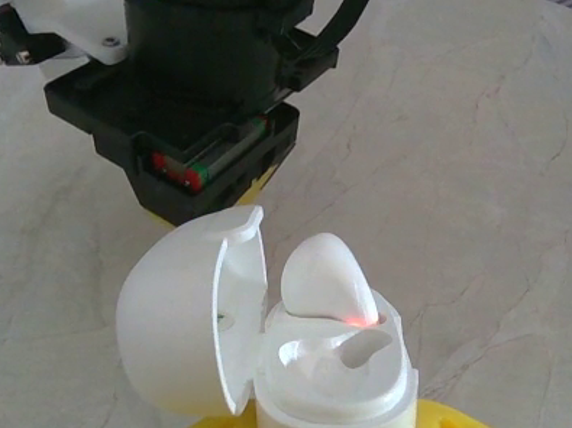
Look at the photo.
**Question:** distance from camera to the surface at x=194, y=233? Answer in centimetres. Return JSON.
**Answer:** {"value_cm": 7.5}

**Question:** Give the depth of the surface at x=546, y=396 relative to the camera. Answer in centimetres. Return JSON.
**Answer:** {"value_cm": 26.0}

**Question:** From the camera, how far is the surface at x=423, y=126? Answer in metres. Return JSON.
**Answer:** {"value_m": 0.388}

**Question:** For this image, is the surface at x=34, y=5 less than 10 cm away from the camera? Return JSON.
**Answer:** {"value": false}

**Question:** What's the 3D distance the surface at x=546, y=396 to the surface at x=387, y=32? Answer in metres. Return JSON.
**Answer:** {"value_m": 0.315}

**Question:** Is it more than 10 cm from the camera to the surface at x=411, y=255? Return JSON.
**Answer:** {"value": true}

